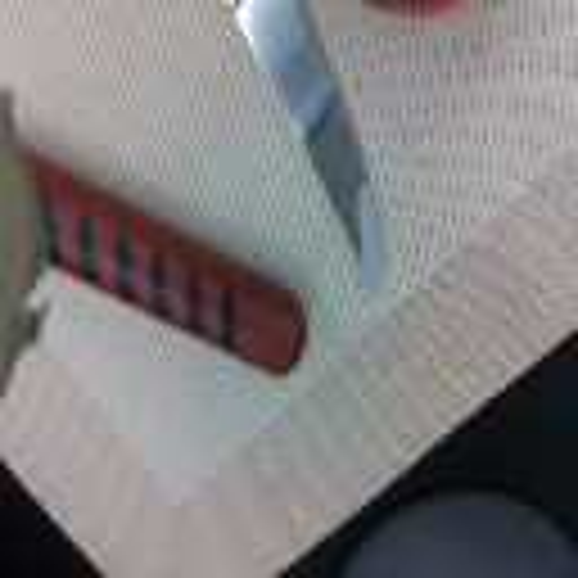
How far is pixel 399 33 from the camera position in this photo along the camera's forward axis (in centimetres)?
14.8

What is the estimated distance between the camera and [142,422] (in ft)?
0.622

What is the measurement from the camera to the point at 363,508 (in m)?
0.200

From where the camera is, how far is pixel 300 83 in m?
0.151

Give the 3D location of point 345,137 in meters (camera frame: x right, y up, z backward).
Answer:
(0.016, 0.033, -0.156)

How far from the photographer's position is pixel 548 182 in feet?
0.528

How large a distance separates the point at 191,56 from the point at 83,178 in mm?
40

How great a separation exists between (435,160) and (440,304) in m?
0.035

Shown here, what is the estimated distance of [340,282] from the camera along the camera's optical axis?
0.171 metres

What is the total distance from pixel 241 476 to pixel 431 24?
126 millimetres

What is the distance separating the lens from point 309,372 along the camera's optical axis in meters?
0.182

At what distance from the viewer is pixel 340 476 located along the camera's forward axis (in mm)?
195

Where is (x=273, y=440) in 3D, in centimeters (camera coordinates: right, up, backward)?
(-0.5, -3.8, -19.1)

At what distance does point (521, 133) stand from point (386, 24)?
0.149 ft

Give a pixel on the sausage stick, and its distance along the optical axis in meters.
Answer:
(169, 277), 0.152 meters
